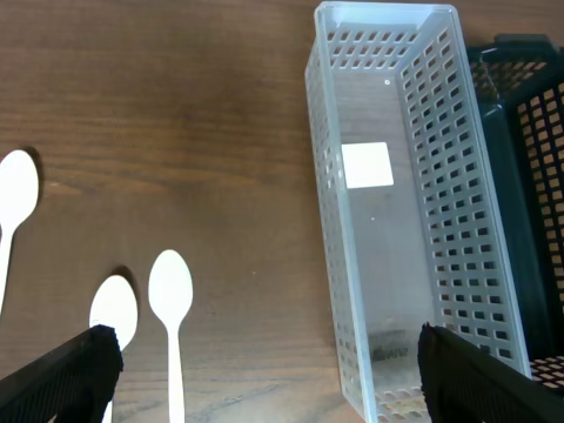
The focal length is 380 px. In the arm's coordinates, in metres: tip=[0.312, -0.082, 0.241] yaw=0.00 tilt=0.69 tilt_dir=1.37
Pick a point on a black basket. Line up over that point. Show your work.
Black basket: pixel (561, 206)
Spot straight below the gripper: (214, 309)
Error right in the picture: about 0.323 m
Error up in the picture: about 0.099 m
Picture right, in the arm's axes = (cos(yaw), sin(yaw)) = (cos(0.00), sin(0.00)) = (1.000, 0.000)
Picture up, in the arm's axes = (-sin(yaw), cos(yaw)) = (0.000, 1.000)
Move = error right * picture right + error up * picture up = 0.323 * (1.000, 0.000) + 0.099 * (0.000, 1.000) = (0.323, 0.099) m
New position = tip + move = (0.312, -0.082) + (0.323, 0.099) = (0.635, 0.017) m
Length of the move = sqrt(0.323^2 + 0.099^2) = 0.338 m
Lined up before the move (within 0.02 m)? 0.338 >= 0.02, so no
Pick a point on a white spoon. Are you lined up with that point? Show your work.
White spoon: pixel (114, 303)
Spot straight below the gripper: (214, 309)
Error right in the picture: about -0.083 m
Error up in the picture: about 0.004 m
Picture right, in the arm's axes = (cos(yaw), sin(yaw)) = (cos(0.00), sin(0.00)) = (1.000, 0.000)
Picture up, in the arm's axes = (-sin(yaw), cos(yaw)) = (0.000, 1.000)
Move = error right * picture right + error up * picture up = -0.083 * (1.000, 0.000) + 0.004 * (0.000, 1.000) = (-0.083, 0.004) m
New position = tip + move = (0.312, -0.082) + (-0.083, 0.004) = (0.229, -0.078) m
Length of the move = sqrt((-0.083)^2 + 0.004^2) = 0.083 m
Lined up (within 0.02 m)? 0.083 >= 0.02, so no
